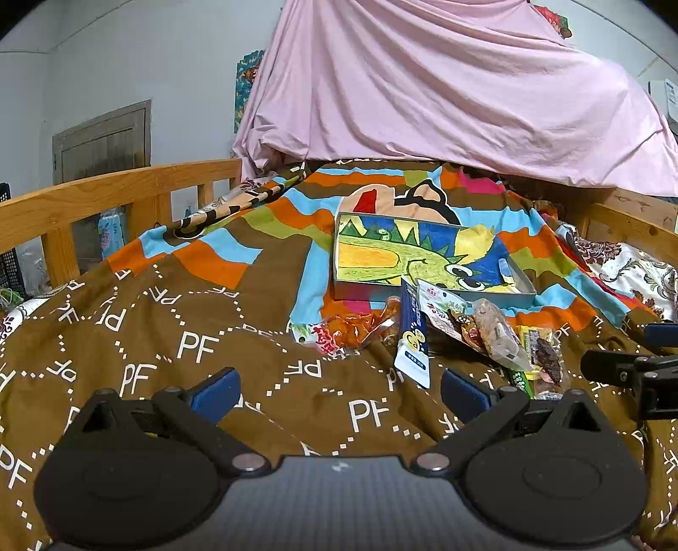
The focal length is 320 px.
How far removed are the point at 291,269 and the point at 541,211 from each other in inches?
30.77

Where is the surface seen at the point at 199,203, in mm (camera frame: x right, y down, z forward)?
(-340, -219, 679)

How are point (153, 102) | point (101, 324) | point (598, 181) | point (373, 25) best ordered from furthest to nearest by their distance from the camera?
point (153, 102) > point (373, 25) > point (598, 181) > point (101, 324)

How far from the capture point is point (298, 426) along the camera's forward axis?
0.701 feet

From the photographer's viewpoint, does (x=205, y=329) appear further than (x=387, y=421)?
Yes

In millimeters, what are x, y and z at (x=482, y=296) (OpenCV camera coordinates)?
(220, 3, 460)

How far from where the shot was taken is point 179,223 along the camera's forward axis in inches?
18.22

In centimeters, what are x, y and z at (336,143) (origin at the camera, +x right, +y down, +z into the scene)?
(-1.5, -47.1, 90.4)

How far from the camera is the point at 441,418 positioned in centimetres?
22.1

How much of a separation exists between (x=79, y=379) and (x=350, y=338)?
266 millimetres

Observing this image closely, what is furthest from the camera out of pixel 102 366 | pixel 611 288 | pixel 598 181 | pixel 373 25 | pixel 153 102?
pixel 153 102

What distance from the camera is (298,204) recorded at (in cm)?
68.1

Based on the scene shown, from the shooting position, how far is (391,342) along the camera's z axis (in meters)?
0.342

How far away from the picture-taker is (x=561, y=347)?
0.348m

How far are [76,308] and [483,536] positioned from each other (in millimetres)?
359

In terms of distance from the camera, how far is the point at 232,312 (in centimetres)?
30.9

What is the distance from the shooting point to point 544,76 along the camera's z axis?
2.032ft

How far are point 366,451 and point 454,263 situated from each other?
47.2 centimetres

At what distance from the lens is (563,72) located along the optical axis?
1.914 feet

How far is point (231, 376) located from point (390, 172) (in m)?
0.778

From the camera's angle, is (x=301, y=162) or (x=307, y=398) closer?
(x=307, y=398)

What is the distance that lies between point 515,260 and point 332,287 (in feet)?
1.273

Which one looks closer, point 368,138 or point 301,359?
point 301,359
